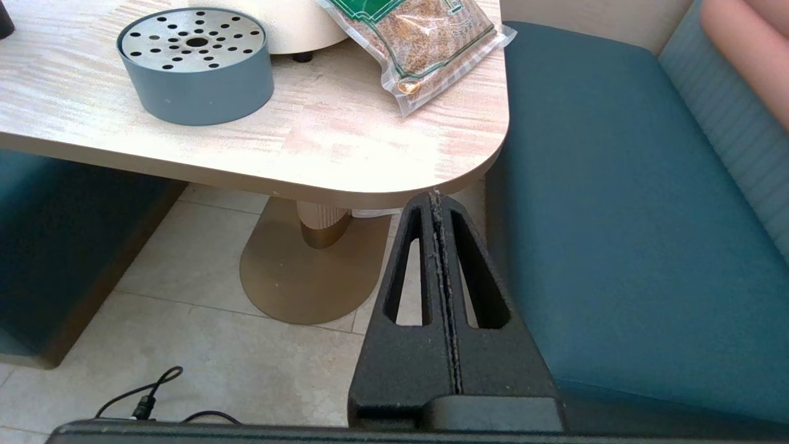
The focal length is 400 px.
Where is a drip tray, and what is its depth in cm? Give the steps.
Location: (196, 61)
Endpoints: (129, 76), (269, 55)
Size in pixels = sqrt((269 - 129)^2 + (76 - 55)^2) = 142 px
Physical size ≈ 11.3 cm
Depth = focal length * physical size / size in pixels = 400 * 11.3 / 142 = 31.8 cm
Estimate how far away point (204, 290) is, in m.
0.979
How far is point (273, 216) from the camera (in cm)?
113.2
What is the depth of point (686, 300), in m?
0.626
